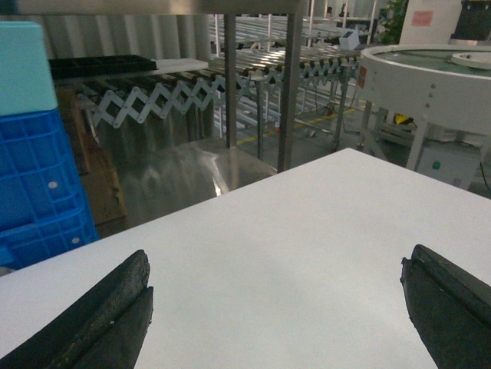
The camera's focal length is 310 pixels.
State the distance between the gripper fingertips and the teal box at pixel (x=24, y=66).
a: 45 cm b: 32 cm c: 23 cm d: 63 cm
a
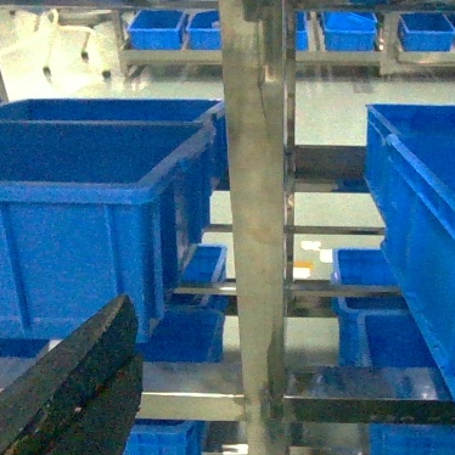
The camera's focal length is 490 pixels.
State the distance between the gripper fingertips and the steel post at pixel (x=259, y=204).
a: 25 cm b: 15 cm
a
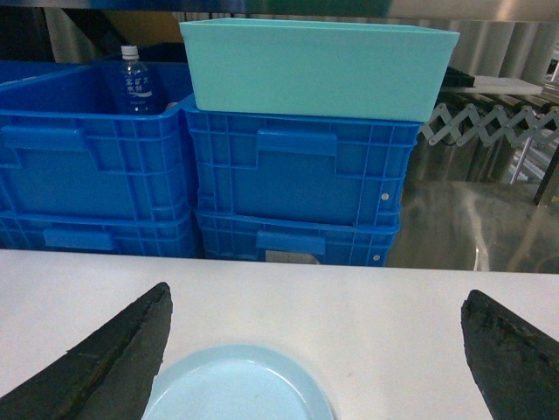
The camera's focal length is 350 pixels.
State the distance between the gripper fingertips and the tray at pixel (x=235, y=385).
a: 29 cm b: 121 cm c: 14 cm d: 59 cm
a
